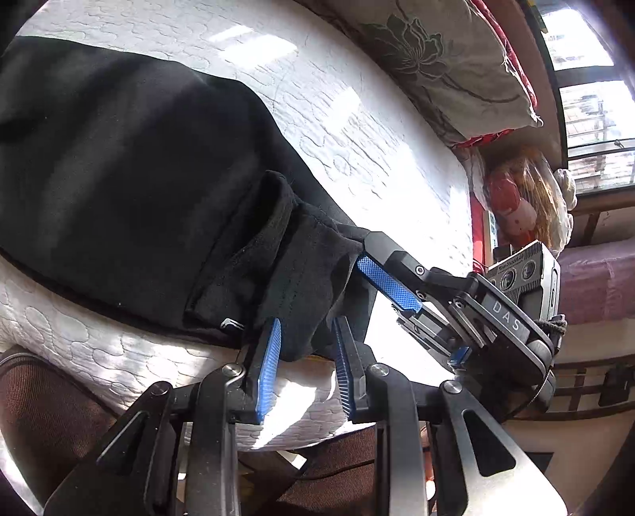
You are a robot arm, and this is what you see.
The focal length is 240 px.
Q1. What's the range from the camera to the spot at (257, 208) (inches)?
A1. 5 inches

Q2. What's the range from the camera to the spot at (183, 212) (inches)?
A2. 4 inches

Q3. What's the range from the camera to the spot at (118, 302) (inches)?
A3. 4 inches

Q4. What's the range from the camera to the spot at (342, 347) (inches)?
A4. 4 inches

